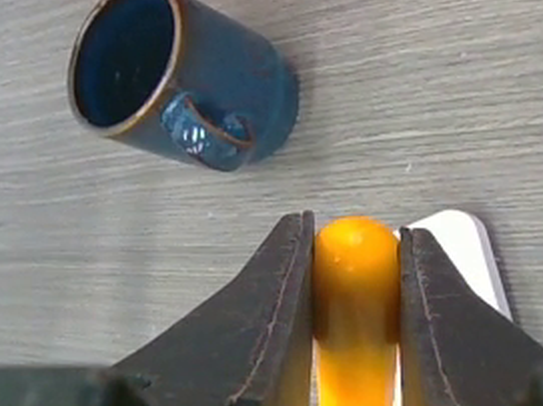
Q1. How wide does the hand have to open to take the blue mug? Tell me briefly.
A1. 6.0 centimetres or so.

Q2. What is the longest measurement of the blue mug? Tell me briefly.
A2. 9.4 centimetres end to end.

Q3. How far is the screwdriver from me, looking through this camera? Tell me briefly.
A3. The camera is 13.2 centimetres from the screwdriver.

